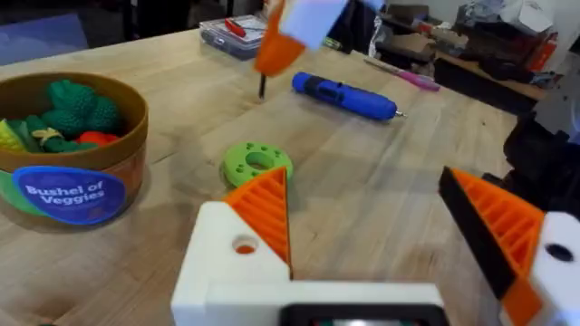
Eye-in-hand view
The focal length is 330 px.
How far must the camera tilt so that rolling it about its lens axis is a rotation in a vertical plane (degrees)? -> 36°
